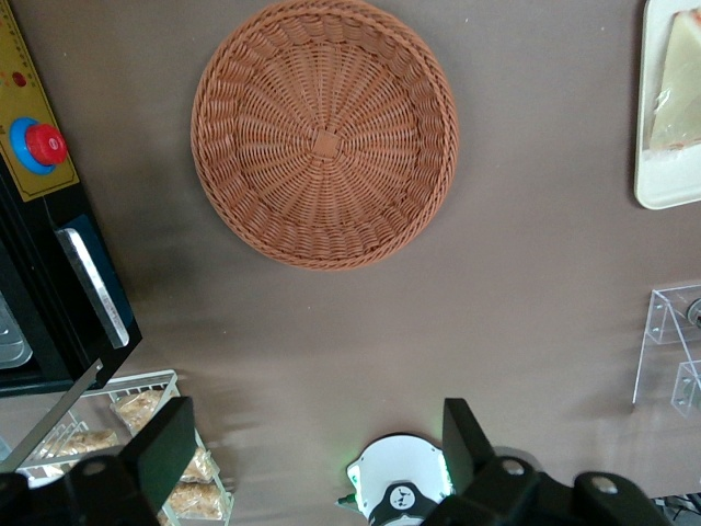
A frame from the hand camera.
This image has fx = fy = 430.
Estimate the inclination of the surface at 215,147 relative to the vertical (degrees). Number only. 31
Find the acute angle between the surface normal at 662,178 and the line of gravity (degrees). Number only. 1
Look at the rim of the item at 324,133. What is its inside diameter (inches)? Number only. 10.8
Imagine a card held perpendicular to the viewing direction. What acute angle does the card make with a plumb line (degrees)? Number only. 64
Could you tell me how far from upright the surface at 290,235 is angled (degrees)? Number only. 36
